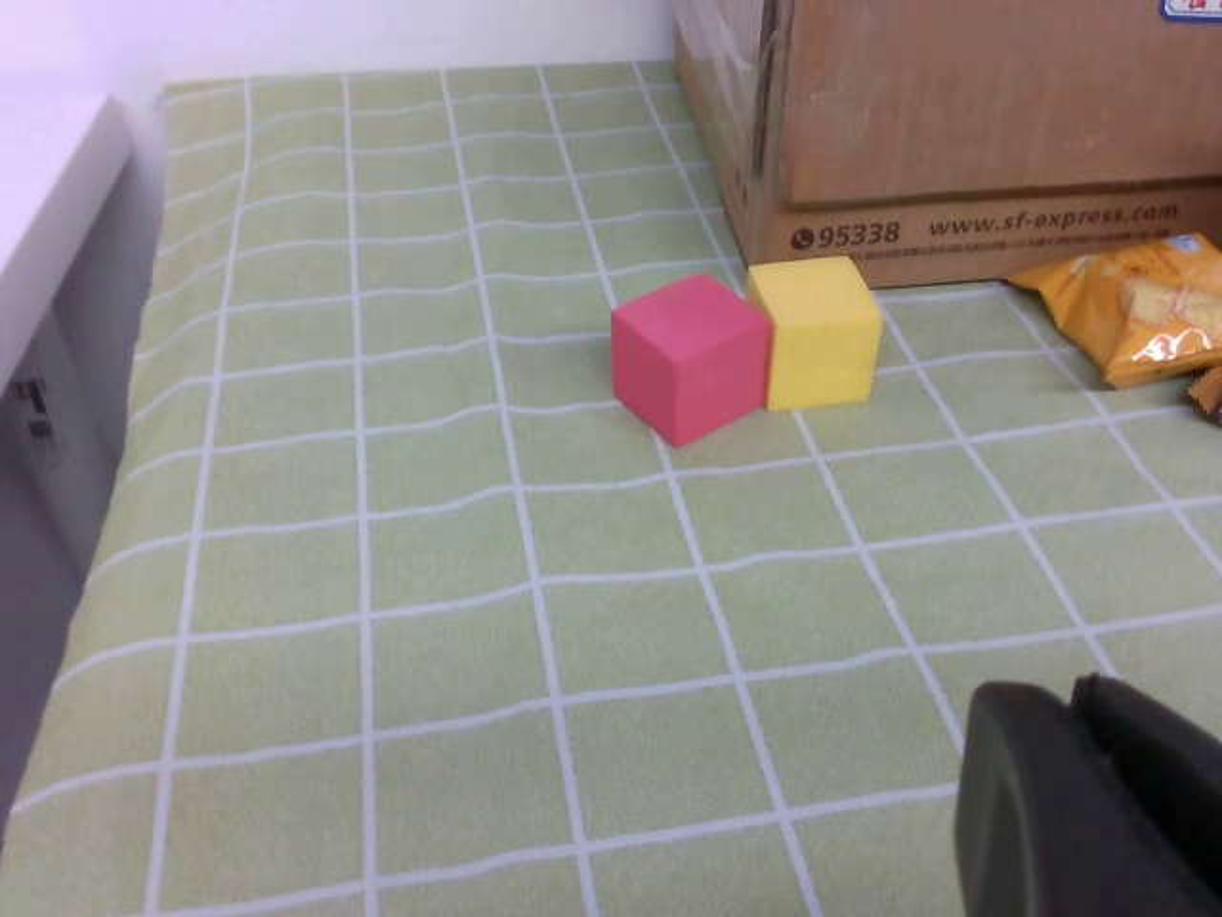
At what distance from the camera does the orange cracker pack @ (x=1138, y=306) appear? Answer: Approximately 39.6 cm
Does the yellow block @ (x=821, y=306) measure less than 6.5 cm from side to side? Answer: Yes
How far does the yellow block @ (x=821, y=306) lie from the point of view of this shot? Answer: Approximately 37.9 cm
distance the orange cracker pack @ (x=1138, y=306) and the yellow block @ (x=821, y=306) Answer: Approximately 11.2 cm
